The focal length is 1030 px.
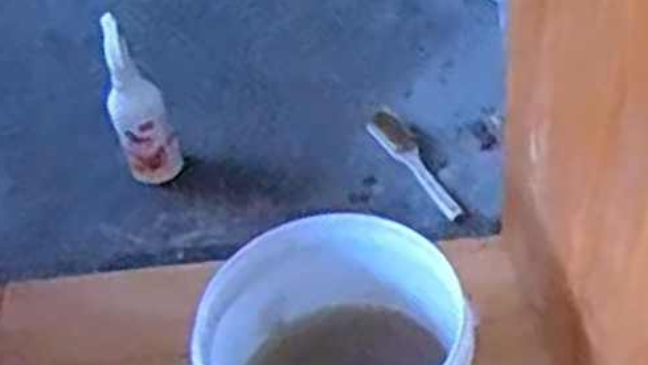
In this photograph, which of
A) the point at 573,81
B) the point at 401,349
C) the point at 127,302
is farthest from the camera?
the point at 127,302

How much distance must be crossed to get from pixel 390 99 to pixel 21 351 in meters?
0.579

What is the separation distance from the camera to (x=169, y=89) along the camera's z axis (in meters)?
1.374

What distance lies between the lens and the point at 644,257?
2.529 ft

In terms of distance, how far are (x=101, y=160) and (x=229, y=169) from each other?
0.224 meters

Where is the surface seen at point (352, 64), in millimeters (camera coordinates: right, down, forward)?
(43, -175, 1542)

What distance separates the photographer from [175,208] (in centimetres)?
142.7

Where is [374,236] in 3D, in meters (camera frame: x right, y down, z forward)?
(0.051, 0.053, 1.029)

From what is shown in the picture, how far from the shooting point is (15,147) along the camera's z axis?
156.9cm

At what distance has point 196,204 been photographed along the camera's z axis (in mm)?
1414

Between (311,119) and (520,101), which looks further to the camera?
(311,119)

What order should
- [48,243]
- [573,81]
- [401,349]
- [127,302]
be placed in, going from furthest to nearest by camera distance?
[48,243] → [127,302] → [401,349] → [573,81]

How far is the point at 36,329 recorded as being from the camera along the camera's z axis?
129.7cm

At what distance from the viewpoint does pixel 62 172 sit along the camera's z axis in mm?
1539

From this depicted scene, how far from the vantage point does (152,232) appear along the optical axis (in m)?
1.425

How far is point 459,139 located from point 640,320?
627 mm

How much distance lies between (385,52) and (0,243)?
23.62 inches

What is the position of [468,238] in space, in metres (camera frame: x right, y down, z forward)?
(0.180, 0.070, 1.271)

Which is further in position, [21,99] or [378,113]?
[21,99]

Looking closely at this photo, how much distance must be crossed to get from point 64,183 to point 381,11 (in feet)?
1.751

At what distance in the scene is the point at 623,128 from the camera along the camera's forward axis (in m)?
0.772

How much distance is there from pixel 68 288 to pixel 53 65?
1.408ft

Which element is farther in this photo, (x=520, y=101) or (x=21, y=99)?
(x=21, y=99)
